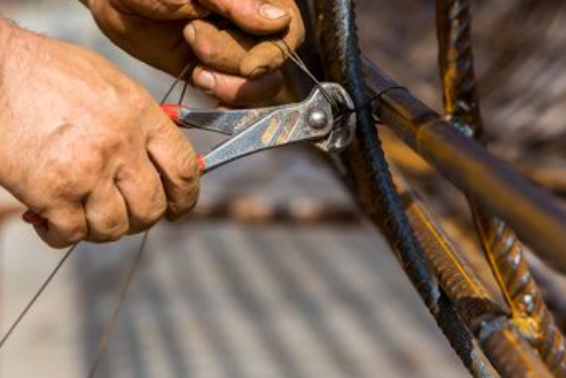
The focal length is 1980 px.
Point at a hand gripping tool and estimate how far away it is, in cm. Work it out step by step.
Position in the image: (267, 127)
Edge pixels: (23, 217), (354, 108)
Size in pixels = √((354 - 23)² + (217 - 108)²) = 348 px
Real size ≈ 21.5 cm
Distance from the camera = focal length · real size / size in pixels = 1980 · 21.5 / 348 = 122.3 cm
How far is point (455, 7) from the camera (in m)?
1.204
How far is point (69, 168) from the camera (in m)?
1.207
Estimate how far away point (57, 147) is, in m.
1.206
